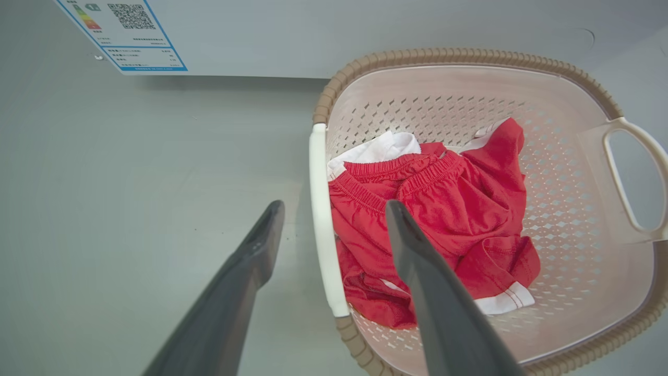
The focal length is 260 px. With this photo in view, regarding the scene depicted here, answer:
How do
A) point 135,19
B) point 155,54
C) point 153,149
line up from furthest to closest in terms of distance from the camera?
point 153,149, point 155,54, point 135,19

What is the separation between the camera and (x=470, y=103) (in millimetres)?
253

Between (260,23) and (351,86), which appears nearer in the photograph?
(351,86)

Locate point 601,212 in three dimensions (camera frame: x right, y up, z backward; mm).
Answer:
(269, -11, -242)

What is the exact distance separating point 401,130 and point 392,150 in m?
0.023

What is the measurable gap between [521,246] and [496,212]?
0.195 feet

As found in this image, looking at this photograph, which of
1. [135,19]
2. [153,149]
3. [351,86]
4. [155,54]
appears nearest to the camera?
[351,86]

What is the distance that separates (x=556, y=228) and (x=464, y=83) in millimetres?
198

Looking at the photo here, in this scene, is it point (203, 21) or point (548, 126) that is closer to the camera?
point (203, 21)

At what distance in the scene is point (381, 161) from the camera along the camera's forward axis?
285mm

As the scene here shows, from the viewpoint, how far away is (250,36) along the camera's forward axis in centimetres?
24.5

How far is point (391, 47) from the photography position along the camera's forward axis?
26.3 cm

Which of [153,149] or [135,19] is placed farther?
[153,149]

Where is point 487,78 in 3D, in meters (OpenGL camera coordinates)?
(0.138, 0.111, -0.223)

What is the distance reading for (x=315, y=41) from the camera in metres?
0.255

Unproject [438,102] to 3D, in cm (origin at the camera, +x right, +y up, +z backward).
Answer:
(10.2, 9.8, -24.7)

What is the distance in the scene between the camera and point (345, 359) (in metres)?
0.285

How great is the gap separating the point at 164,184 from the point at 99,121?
112mm

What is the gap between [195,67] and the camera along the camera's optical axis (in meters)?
0.281

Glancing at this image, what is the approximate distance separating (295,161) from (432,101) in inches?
6.78

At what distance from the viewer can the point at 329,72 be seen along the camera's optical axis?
299 millimetres

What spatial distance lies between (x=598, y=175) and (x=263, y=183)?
1.191 ft

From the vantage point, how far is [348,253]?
25.7 centimetres
